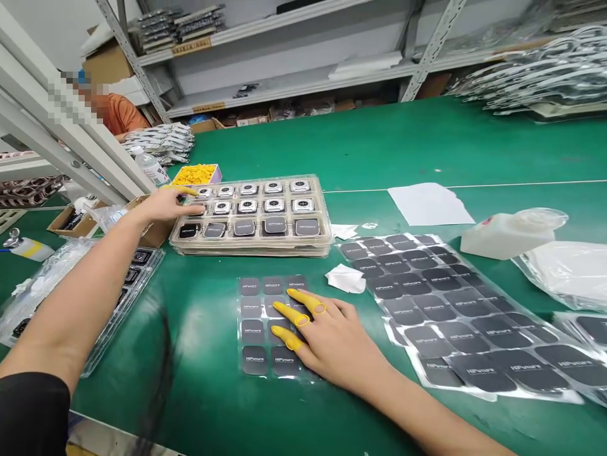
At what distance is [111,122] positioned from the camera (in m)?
0.77

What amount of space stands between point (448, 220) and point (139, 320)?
64.1cm

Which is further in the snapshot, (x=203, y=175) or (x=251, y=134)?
(x=251, y=134)

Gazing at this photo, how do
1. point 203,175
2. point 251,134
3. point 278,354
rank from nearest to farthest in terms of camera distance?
point 278,354
point 203,175
point 251,134

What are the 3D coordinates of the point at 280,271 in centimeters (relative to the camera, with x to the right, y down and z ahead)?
(-4.4, 10.9, 39.7)

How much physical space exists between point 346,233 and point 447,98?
858 millimetres

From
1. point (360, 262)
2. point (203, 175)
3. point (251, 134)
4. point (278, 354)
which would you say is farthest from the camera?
point (251, 134)

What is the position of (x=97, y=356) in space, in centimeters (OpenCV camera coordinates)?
(-32.1, 28.3, 22.6)

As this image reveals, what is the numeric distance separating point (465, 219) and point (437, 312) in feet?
0.80

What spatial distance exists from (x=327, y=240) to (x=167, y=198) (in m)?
0.29

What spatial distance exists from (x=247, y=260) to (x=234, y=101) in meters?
1.81

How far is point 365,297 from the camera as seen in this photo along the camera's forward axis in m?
0.38

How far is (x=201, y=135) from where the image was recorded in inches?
42.60

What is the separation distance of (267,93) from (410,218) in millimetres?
1669

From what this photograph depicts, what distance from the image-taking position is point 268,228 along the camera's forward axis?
37.4cm

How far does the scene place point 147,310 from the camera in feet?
1.04

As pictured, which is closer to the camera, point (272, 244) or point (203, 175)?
point (272, 244)

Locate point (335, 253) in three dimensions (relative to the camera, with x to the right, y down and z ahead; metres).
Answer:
(0.054, 0.064, 0.434)

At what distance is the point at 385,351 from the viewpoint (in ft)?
1.08

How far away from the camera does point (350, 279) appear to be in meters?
0.38

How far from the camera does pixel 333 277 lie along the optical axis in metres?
0.38

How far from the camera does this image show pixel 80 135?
0.29 m

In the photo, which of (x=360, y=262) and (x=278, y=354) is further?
(x=360, y=262)
